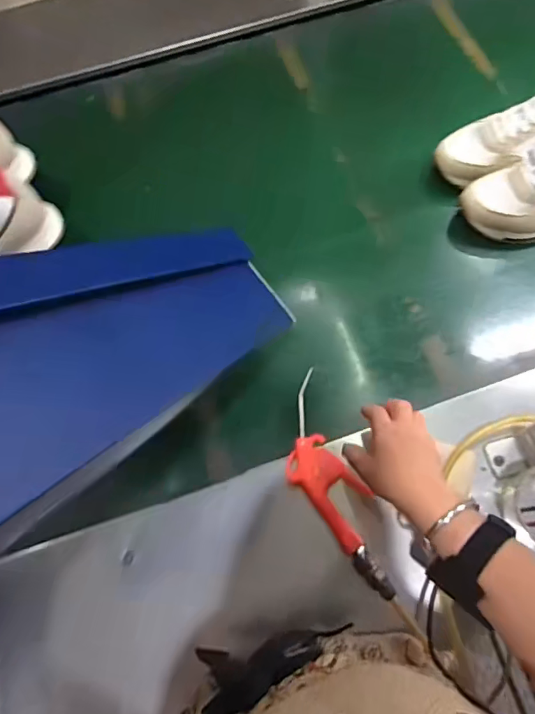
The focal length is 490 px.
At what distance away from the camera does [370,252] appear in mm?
697

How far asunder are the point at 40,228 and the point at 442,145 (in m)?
0.549

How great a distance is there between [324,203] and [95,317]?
18.10 inches

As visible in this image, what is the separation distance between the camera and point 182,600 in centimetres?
55.7

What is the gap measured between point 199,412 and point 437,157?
1.629 ft

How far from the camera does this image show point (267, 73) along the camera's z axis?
82.6 cm

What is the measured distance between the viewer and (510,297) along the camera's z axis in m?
0.640

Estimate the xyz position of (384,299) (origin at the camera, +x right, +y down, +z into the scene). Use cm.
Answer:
(16.3, -8.0, 66.4)

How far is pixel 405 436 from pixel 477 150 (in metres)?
0.450

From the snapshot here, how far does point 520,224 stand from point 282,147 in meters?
0.375

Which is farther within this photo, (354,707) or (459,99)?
(459,99)

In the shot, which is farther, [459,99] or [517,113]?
[459,99]

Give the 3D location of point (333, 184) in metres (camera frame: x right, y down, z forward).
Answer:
(0.103, -0.266, 0.736)

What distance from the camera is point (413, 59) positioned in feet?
2.649

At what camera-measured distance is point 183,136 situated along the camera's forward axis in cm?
77.9

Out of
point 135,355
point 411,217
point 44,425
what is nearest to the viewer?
point 44,425

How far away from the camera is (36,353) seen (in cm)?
33.4

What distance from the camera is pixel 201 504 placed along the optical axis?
58.4 centimetres

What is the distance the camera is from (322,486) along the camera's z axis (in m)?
0.559

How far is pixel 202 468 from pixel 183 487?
30 millimetres

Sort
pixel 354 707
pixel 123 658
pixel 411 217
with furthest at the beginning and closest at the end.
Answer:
pixel 411 217 → pixel 123 658 → pixel 354 707

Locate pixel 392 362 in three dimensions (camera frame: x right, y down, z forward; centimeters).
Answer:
(16.9, 0.6, 64.7)

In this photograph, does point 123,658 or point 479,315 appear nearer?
point 123,658
